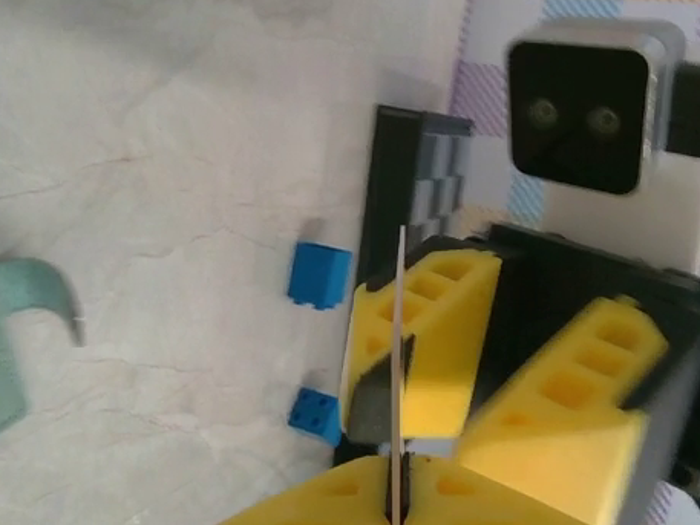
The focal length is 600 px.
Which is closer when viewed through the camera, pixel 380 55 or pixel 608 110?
pixel 608 110

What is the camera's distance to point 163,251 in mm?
304

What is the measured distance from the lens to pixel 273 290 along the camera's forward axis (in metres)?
0.412

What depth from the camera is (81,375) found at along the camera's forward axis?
273mm

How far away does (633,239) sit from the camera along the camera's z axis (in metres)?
0.176

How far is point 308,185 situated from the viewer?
0.425 m

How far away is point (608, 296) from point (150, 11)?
22.2 cm

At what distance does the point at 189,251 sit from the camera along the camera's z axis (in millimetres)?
322

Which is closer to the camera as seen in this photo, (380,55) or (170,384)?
(170,384)

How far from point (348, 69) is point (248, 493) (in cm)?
31.6

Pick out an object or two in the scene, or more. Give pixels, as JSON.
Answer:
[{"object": "card", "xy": [397, 415]}]

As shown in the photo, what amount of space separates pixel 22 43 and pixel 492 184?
58.5 centimetres

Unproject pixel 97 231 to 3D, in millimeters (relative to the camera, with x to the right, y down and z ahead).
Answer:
(-107, -13, 264)

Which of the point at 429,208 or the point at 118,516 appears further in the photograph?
the point at 429,208

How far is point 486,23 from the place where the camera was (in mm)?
710

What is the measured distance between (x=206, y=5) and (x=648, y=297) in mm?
245

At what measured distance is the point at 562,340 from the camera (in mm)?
135

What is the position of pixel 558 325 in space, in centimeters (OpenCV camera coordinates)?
(6.3, 1.9, 17.7)
